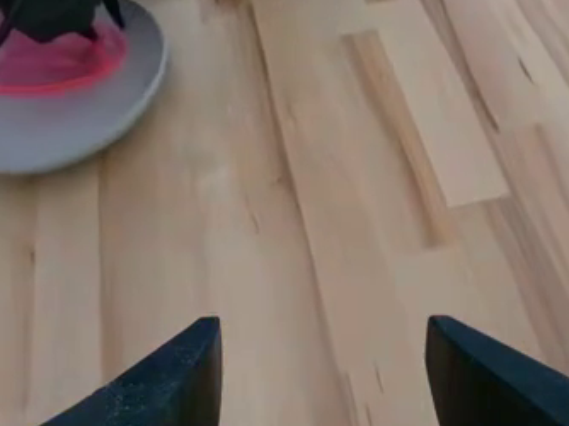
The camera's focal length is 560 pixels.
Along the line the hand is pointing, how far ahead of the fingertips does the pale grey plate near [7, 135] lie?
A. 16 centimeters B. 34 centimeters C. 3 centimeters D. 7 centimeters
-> B
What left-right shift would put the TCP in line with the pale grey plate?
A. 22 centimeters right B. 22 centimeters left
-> B
